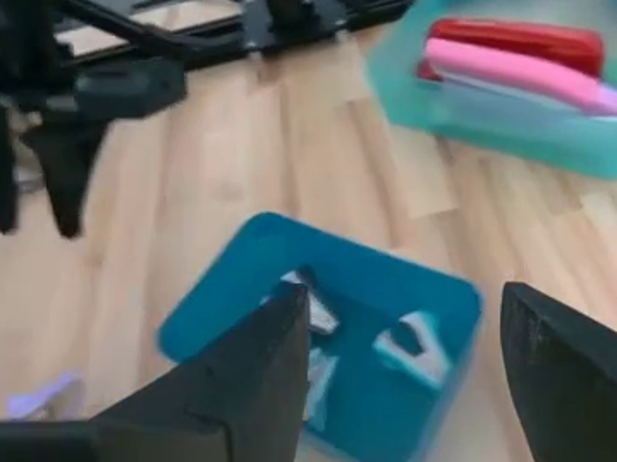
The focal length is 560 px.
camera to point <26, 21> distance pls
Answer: 27.5 centimetres.
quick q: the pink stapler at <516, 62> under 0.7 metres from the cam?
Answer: Yep.
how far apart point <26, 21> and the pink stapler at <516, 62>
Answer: 35.9 centimetres.
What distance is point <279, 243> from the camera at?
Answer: 43.1 centimetres.
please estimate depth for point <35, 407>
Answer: 40.2 centimetres.
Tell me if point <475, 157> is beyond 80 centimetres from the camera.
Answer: Nope.
